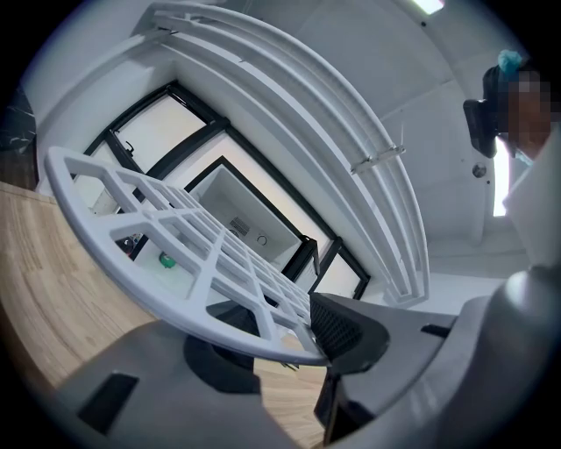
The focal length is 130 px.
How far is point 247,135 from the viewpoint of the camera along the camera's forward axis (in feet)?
3.323

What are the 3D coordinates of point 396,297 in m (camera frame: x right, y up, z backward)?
(1.979, -1.250, -1.707)

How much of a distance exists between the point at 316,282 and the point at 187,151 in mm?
1658

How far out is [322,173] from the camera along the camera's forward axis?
3.431 feet

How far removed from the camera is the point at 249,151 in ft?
3.603

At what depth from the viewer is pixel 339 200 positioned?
3.618 ft

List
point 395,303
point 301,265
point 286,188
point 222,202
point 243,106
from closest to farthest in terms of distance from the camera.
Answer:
1. point 301,265
2. point 222,202
3. point 243,106
4. point 286,188
5. point 395,303

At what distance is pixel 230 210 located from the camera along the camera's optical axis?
56.3cm

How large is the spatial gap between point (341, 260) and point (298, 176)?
1.073 metres

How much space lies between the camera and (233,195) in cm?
48.2

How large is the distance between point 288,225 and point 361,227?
1100 millimetres

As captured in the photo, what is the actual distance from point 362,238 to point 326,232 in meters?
0.381

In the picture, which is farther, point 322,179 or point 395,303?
point 395,303

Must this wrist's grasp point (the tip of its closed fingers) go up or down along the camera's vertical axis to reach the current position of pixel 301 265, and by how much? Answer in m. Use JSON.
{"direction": "down", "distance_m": 0.075}

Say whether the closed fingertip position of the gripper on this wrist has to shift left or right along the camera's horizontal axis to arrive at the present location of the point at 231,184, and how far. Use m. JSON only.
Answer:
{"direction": "left", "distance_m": 0.178}

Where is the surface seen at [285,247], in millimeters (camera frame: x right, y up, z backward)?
(10, -84, -504)

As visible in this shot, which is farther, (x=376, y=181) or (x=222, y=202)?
(x=376, y=181)

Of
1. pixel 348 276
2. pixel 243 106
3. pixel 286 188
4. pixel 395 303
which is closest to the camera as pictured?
pixel 243 106

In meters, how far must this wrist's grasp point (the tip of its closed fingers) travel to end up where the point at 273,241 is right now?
0.529

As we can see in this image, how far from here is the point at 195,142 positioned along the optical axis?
85.0cm

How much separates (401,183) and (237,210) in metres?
1.072

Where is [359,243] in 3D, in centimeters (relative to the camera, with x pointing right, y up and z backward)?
(80.5, -18.2, -126.6)

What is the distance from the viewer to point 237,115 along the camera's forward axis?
2.843 ft

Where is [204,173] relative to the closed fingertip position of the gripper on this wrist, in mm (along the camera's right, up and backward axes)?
(-236, 208, -229)

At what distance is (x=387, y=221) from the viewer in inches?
41.25

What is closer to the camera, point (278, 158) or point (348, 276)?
point (278, 158)

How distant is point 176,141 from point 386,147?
1.564 m
